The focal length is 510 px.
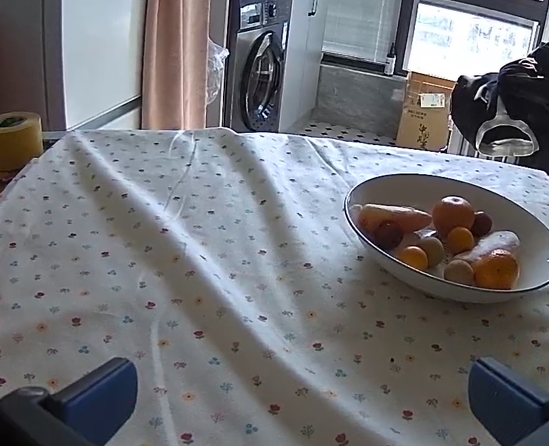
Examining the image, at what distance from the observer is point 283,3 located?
83.95 inches

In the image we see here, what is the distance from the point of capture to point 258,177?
55.5 centimetres

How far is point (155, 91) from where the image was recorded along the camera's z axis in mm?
1367

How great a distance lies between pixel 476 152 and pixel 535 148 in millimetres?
196

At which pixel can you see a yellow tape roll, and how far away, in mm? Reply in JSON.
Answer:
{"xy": [11, 139], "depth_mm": 540}

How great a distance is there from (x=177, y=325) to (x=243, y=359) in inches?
2.25

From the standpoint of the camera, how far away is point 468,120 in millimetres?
1360

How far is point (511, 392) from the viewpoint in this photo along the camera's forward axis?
105 millimetres

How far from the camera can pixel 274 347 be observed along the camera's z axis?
329 mm

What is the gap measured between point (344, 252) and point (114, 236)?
0.21 meters

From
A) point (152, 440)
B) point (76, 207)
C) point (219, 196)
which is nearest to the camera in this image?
point (152, 440)

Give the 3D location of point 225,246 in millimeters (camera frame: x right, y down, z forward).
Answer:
(-43, 20, 445)

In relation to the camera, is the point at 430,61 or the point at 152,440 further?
the point at 430,61

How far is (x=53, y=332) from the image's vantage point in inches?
12.83

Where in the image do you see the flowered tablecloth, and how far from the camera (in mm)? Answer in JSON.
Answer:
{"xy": [209, 292], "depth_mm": 370}

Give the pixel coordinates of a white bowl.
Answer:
[535, 275]

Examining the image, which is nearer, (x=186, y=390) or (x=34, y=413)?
(x=34, y=413)

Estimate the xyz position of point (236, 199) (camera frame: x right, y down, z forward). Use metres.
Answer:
(-0.040, -0.024, 0.521)

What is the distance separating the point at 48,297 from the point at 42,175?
0.21 m

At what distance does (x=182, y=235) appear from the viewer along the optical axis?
17.15 inches
